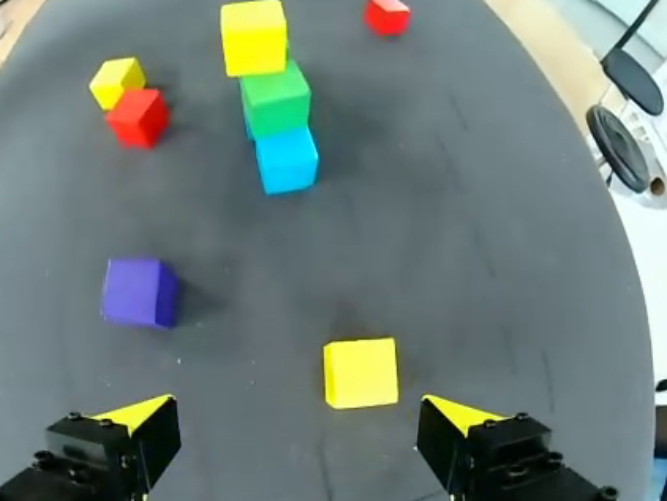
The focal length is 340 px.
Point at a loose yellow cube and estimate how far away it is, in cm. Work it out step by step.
Pixel: (362, 372)
Edges: (358, 340), (362, 407)
Span in the image = sqrt((362 - 358)^2 + (407 - 340)^2) = 67 px
Real span ≈ 3.0 cm
Depth = focal length * real span / span in the image = 340 * 3.0 / 67 = 15.2 cm
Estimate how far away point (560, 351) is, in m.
0.19
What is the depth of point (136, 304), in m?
0.14
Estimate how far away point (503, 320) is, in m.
0.19
